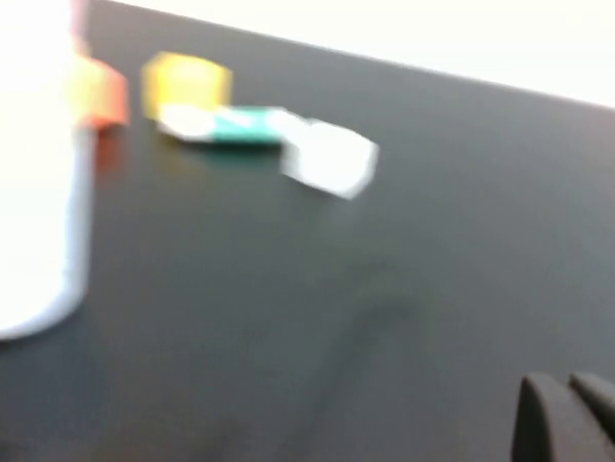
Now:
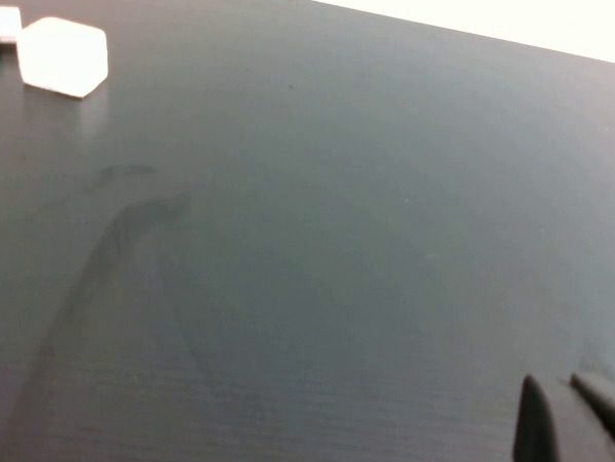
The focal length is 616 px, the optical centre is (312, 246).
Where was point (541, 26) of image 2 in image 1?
out of view
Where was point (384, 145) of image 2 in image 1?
[591, 232]
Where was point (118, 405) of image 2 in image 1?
out of view
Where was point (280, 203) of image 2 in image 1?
[481, 290]
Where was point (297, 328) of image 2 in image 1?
[499, 430]
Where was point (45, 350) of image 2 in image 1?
[267, 421]
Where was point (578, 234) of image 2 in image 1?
out of view
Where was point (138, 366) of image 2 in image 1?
[347, 449]
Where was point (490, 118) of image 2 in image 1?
out of view
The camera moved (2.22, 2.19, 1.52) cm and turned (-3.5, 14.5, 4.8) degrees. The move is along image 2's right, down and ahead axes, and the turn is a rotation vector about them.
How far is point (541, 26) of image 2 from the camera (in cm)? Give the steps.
In image 1: out of view, so can't triangulate
Depth by eye ≈ 61.1 cm
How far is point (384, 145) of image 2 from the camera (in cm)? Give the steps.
In image 1: (591, 232)
Lens distortion: small
Corrected for the turn = (591, 232) rotated by (3.5, -14.5, -4.8) degrees = (417, 181)
Disparity in y = 181 - 145 = 36 px
Pixels from centre = 181 - 246 = -65 px
Depth = (focal length × move down - pixels from centre × move ahead) / disparity = (616 × 2.19 - (-65) × 1.52) / 36 = (1349.04 - (-98.8)) / 36 = 1447.84 / 36 = 40.2 cm
